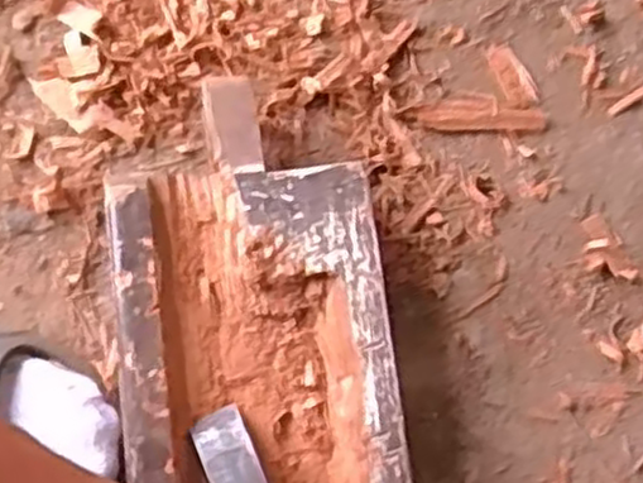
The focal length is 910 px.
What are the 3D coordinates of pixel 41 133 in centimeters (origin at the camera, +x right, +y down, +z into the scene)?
(-16.2, -6.2, 52.8)

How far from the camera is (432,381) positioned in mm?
502

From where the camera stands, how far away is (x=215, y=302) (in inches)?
18.48

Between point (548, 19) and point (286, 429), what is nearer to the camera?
point (286, 429)

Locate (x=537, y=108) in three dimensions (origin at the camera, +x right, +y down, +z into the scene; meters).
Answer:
(0.126, -0.078, 0.529)

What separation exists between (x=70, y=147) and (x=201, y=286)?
126 mm

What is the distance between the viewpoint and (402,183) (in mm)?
522

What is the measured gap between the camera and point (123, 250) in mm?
455

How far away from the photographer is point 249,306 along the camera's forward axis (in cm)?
46.8

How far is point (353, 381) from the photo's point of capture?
0.45 metres

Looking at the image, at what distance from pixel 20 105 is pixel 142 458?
223mm

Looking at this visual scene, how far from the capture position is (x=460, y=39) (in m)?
0.54

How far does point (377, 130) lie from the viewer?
0.53m

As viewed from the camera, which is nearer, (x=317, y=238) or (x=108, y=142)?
(x=317, y=238)

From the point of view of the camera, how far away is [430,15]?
0.54 metres

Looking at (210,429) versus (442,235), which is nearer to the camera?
(210,429)

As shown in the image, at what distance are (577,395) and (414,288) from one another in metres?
0.11

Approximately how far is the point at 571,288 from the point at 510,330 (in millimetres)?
42

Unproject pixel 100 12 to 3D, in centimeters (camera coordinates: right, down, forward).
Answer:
(-13.0, -13.5, 53.8)

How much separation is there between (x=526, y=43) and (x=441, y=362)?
0.19m

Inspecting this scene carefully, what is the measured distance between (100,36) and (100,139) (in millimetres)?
63
